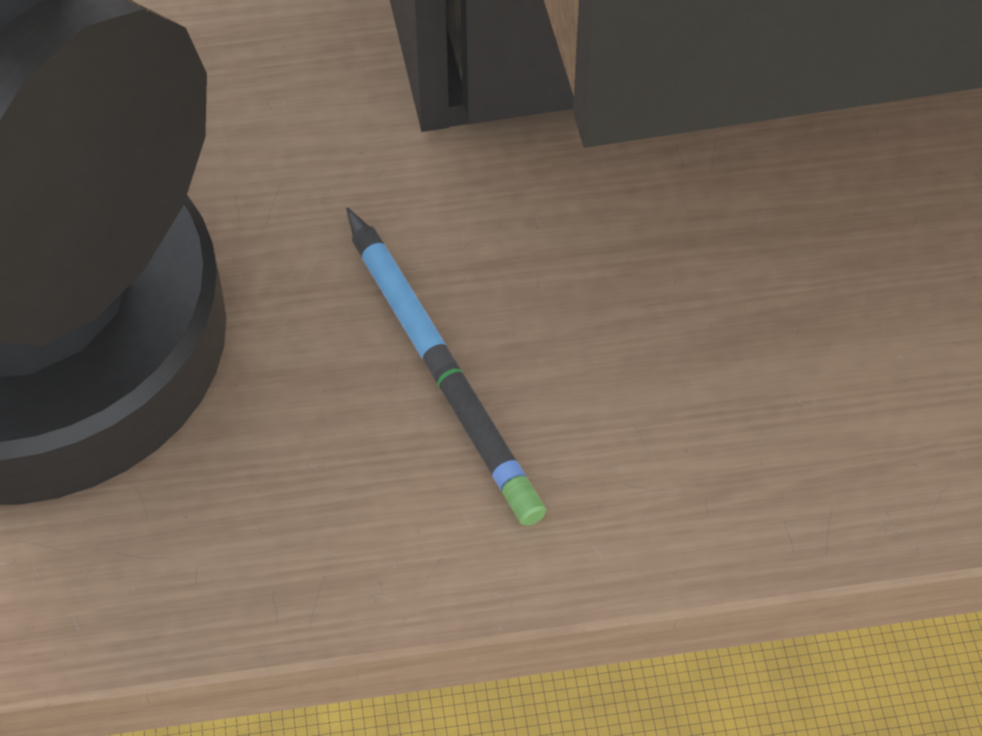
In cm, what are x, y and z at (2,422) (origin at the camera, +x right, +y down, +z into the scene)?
(-15.3, 1.7, 56.2)

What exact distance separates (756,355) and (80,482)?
0.23m

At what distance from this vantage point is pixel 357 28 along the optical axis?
0.71 meters

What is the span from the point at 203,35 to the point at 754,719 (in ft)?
2.69

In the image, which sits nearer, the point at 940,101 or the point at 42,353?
the point at 42,353

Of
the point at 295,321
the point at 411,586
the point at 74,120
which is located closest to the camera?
the point at 74,120

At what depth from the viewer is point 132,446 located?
582mm

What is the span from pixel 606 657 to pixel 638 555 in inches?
1.39

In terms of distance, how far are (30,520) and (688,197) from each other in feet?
0.86

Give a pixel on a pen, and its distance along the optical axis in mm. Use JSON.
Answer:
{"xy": [447, 374], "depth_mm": 604}

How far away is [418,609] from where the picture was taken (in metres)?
0.56

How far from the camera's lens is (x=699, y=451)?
59.7 centimetres

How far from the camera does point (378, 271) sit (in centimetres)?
63.1

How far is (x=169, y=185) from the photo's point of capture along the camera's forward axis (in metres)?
0.55

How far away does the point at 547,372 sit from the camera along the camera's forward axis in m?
0.62

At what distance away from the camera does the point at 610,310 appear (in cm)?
63.1

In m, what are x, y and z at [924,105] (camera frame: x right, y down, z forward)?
(0.166, -0.101, 0.688)

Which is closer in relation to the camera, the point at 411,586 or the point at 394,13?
the point at 411,586
